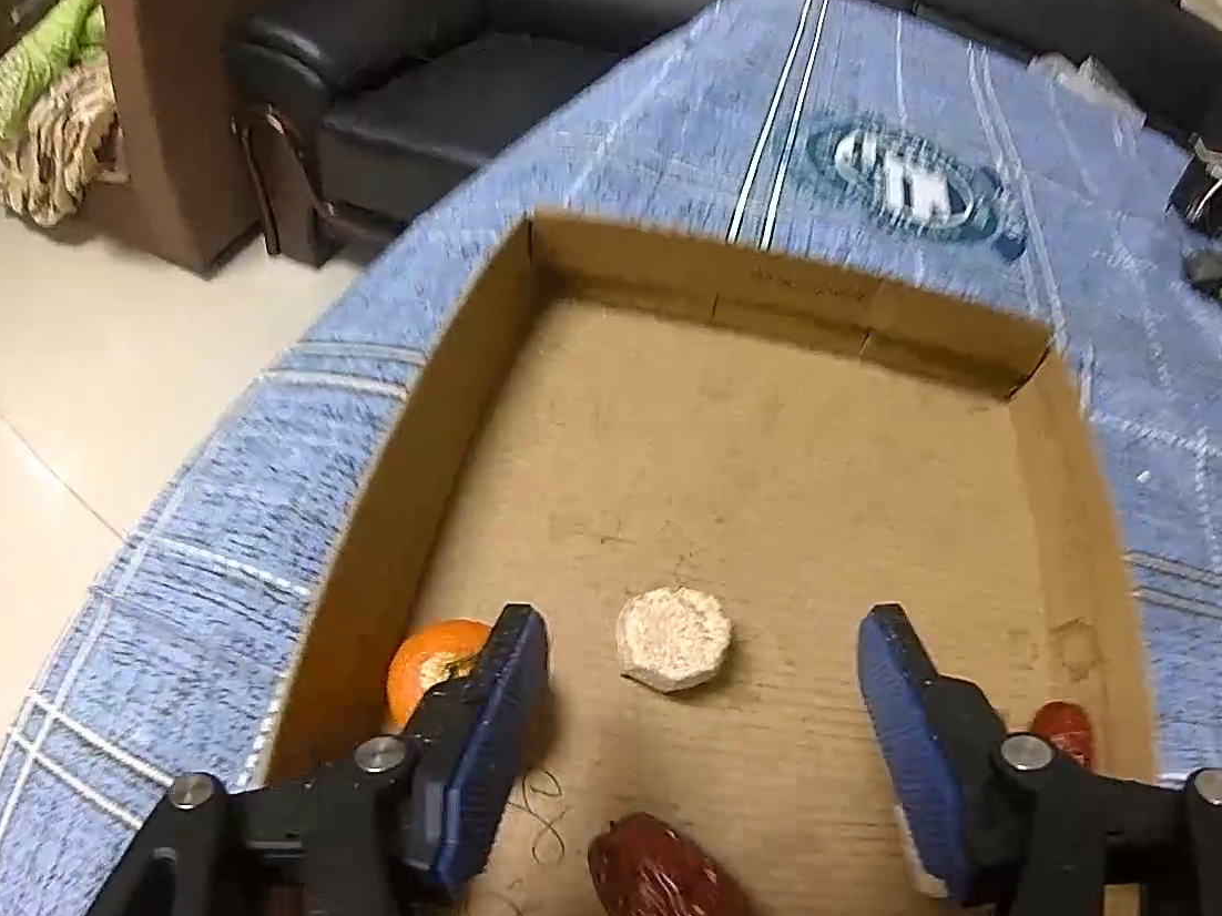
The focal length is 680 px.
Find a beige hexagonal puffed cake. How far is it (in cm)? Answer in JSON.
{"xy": [672, 640], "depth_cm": 15.8}
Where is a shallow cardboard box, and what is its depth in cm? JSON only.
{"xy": [1066, 409], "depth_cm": 22.0}
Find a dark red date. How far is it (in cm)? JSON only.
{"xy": [672, 896], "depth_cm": 11.6}
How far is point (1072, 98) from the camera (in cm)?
53.5
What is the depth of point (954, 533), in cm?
21.3
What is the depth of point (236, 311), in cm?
117.8
